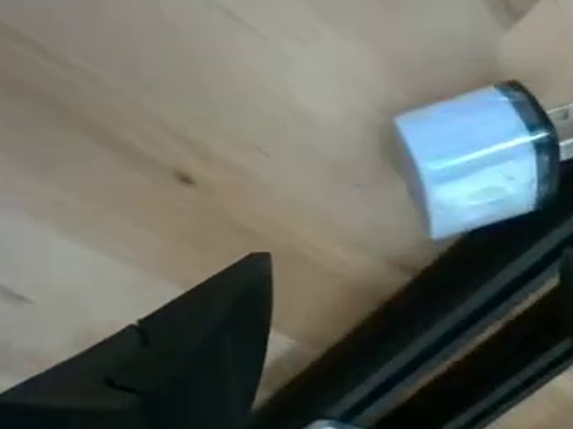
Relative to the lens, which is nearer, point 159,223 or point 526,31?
point 526,31

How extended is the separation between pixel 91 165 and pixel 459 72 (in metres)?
0.108

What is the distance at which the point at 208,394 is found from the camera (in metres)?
0.077

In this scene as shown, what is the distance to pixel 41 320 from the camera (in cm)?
19.6

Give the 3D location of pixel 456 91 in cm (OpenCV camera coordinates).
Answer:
(5.1, -3.7, 16.2)

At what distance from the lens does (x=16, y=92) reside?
14.8cm

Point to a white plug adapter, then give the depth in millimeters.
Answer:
(478, 162), 147 millimeters

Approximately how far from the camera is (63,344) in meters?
0.205

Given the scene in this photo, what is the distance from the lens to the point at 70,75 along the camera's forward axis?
146 mm

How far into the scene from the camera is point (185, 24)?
0.141 metres

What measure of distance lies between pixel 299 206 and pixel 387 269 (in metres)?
0.047

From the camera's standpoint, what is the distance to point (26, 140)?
0.511 ft

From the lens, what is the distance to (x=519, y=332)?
0.693 feet

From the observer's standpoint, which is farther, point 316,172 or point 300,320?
point 300,320

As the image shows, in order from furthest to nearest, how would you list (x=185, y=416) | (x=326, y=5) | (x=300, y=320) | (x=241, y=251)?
(x=300, y=320) > (x=241, y=251) > (x=326, y=5) > (x=185, y=416)

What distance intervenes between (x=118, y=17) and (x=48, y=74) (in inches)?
0.90

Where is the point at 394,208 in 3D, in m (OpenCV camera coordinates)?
(0.037, -0.002, 0.187)

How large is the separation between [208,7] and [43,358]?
0.447 ft
